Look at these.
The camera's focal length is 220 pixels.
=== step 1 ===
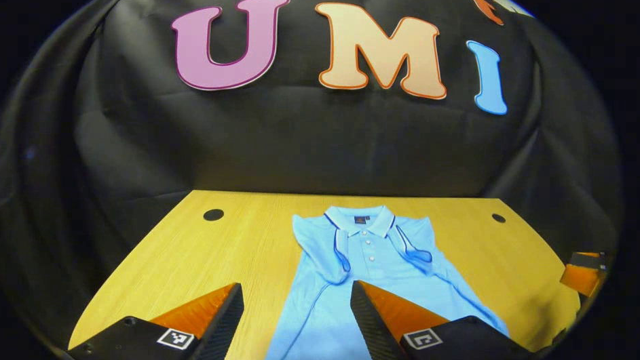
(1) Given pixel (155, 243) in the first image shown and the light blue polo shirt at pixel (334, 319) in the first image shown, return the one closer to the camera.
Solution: light blue polo shirt at pixel (334, 319) in the first image shown
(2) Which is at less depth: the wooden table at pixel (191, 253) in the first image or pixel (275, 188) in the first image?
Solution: wooden table at pixel (191, 253) in the first image
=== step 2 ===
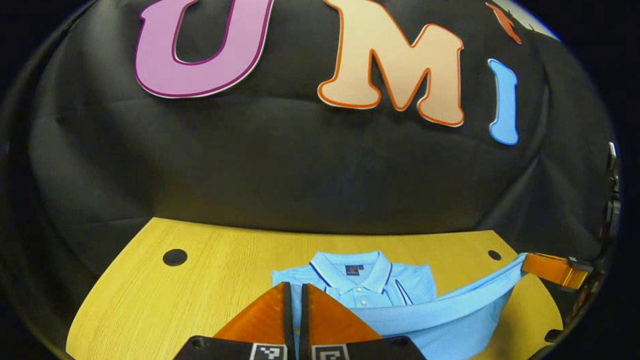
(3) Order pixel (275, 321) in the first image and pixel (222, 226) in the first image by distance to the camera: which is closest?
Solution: pixel (275, 321) in the first image
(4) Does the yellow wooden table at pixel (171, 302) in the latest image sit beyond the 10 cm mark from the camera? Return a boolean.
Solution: true
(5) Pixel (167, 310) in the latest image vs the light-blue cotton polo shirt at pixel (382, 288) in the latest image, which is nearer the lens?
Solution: pixel (167, 310) in the latest image
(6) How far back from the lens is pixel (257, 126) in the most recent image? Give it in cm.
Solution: 33.9
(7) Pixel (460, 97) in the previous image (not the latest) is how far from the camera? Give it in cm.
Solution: 44.9
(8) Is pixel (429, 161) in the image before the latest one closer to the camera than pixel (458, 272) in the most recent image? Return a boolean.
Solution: false
